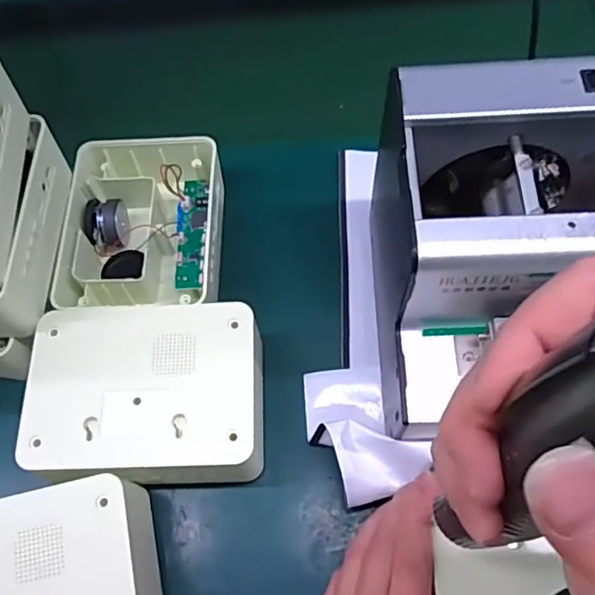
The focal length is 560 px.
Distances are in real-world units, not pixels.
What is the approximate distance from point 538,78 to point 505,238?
3.96 inches

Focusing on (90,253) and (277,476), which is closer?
(277,476)

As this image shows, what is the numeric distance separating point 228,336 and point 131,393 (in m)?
0.067

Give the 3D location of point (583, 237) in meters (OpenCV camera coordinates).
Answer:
(0.126, -0.026, 0.260)

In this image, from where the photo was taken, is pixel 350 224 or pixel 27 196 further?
pixel 350 224

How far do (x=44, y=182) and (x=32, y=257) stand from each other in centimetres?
5.4

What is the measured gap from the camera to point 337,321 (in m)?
0.406

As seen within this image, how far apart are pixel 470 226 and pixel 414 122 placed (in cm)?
6.9

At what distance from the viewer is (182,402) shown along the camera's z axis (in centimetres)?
32.6

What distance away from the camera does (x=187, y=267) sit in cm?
39.8

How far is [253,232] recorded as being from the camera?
44.9 centimetres

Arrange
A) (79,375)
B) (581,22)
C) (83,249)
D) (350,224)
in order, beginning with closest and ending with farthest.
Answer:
(79,375)
(83,249)
(350,224)
(581,22)

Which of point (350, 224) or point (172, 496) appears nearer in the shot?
point (172, 496)

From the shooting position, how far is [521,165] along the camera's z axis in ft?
0.982

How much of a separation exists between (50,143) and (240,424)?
0.229m

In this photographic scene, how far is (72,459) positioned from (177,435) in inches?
2.41

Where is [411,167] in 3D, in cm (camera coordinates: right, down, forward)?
(5.6, -6.3, 28.8)

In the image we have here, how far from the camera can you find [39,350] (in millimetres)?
344

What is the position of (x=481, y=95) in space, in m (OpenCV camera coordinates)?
(0.093, -0.102, 0.304)

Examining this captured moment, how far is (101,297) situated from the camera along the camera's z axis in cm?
39.6

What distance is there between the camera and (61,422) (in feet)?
1.052

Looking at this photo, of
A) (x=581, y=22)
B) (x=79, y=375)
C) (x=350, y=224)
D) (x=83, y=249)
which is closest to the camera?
(x=79, y=375)

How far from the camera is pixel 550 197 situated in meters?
0.356
